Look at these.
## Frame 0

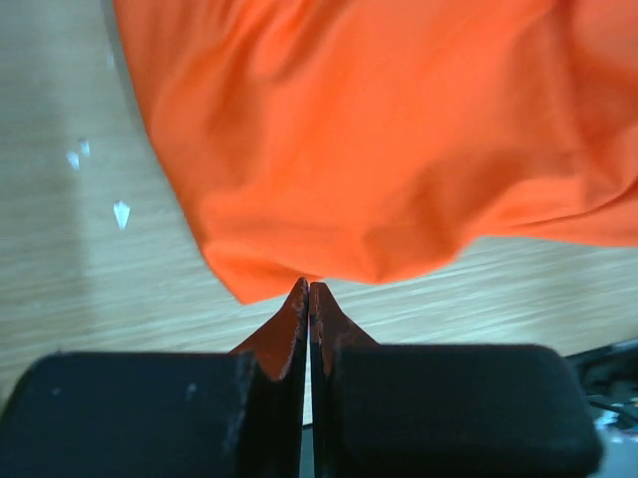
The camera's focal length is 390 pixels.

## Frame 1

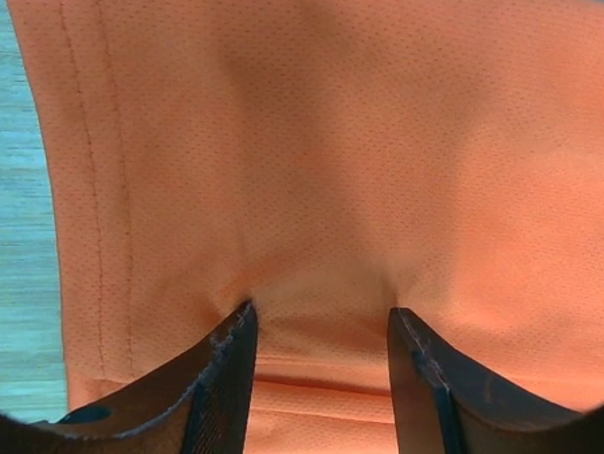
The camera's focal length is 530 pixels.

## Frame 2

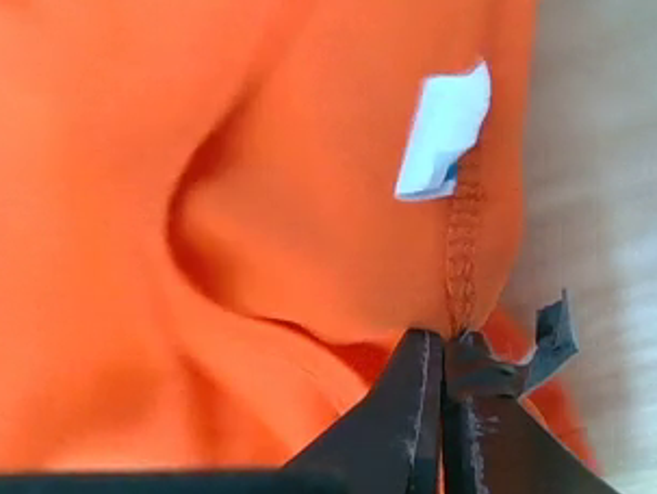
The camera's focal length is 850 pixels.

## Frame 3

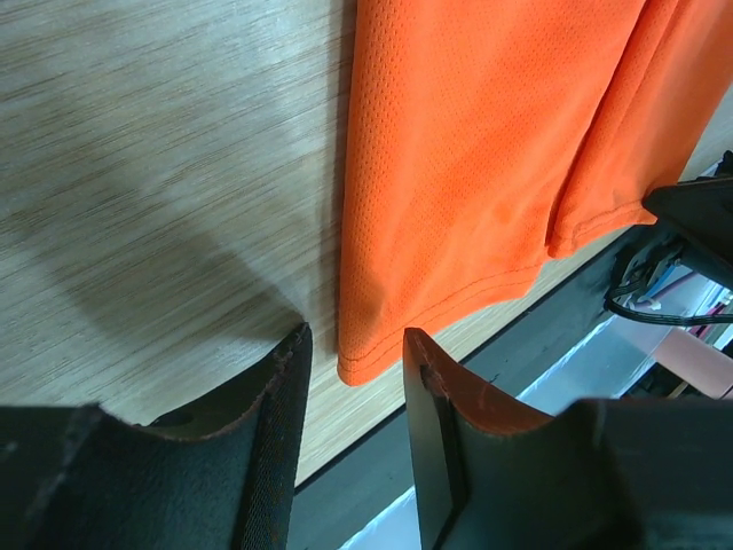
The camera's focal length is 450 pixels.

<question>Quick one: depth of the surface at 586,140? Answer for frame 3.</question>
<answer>0.188 m or so.</answer>
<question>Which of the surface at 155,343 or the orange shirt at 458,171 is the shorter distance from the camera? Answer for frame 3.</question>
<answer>Should be the surface at 155,343.</answer>
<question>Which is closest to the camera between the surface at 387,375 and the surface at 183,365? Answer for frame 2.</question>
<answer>The surface at 387,375 is closer.</answer>
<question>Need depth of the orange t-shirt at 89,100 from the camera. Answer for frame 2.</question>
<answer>Around 0.269 m.</answer>
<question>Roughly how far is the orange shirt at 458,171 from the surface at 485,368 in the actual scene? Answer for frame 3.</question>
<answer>0.164 m or so.</answer>
